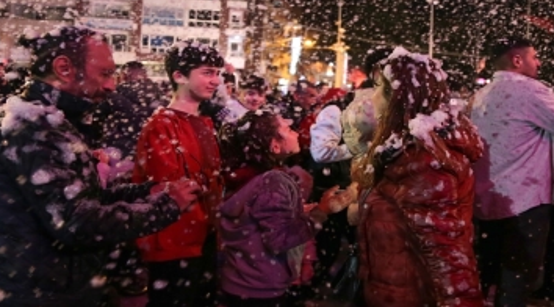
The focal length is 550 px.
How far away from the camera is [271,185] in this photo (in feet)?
10.3

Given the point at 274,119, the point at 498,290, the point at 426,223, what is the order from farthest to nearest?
the point at 498,290 > the point at 274,119 > the point at 426,223

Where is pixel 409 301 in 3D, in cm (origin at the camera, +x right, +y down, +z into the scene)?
(48, 54, 199)

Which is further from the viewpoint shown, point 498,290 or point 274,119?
point 498,290

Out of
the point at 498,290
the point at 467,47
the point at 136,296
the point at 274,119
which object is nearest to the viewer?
the point at 274,119

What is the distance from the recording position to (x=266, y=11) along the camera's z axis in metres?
70.4

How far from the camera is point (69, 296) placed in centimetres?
240

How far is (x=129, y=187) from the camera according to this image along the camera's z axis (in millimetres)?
2867

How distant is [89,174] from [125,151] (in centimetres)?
333

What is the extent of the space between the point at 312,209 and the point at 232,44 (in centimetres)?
6092

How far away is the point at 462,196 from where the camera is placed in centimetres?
198

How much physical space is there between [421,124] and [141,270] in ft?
15.6

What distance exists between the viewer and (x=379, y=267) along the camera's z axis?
202 centimetres

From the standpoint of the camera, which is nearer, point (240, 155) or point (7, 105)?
point (7, 105)

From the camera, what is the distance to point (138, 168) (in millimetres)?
3533

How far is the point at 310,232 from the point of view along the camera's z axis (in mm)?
3273

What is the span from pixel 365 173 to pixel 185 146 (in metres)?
1.51

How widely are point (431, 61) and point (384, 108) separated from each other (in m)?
0.32

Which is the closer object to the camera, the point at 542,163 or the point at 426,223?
the point at 426,223

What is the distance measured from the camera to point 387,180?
2.01m

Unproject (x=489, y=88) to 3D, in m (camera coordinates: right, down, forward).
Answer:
(1.54, -0.47, 3.83)

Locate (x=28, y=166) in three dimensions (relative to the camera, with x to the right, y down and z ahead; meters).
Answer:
(-0.91, 0.04, 2.24)

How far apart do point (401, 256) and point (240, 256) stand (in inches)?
55.6
